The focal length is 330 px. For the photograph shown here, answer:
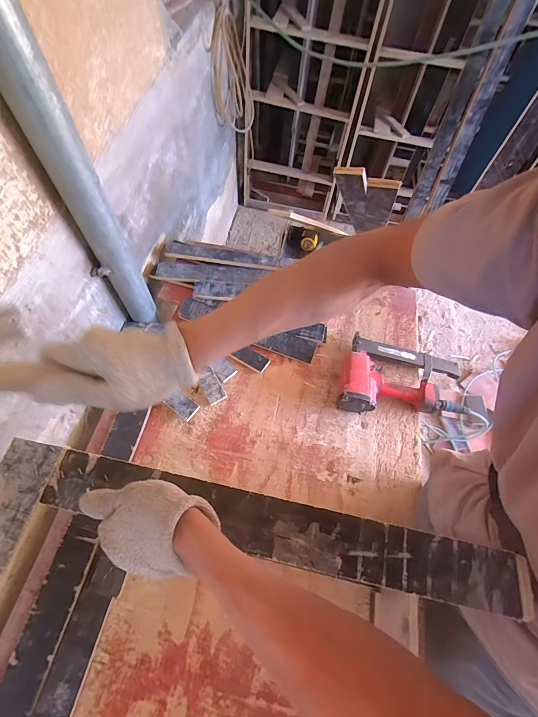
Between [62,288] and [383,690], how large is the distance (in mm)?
761

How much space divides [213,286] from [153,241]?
0.27 meters

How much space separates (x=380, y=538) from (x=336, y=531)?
0.05m

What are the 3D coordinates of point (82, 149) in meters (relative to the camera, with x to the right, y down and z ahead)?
(-0.305, -0.341, 0.534)

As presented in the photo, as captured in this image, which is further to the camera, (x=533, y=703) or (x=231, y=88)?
(x=231, y=88)

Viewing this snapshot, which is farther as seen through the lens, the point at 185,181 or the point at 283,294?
the point at 185,181

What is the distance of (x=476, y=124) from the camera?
1336 mm

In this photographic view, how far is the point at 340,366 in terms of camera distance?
92.6 centimetres

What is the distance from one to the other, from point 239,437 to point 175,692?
0.47 m

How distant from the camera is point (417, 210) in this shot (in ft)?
5.76

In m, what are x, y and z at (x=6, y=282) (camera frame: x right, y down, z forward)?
(-0.430, -0.125, 0.536)

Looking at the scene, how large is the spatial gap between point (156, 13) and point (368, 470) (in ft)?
4.03

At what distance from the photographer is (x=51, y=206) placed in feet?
1.96

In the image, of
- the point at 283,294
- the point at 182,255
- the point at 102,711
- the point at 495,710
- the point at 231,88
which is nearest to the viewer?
the point at 283,294

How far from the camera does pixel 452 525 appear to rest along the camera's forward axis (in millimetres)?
474

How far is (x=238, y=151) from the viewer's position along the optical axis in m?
1.72

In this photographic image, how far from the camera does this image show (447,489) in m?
0.50

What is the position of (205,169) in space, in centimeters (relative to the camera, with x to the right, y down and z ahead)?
(-26.4, -78.4, 135.6)

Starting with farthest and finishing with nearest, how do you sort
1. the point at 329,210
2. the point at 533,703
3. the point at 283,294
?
the point at 329,210 → the point at 533,703 → the point at 283,294

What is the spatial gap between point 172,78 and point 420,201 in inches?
51.64

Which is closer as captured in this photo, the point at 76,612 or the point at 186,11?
the point at 76,612

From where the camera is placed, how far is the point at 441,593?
0.34m

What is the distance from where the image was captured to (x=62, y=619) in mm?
612
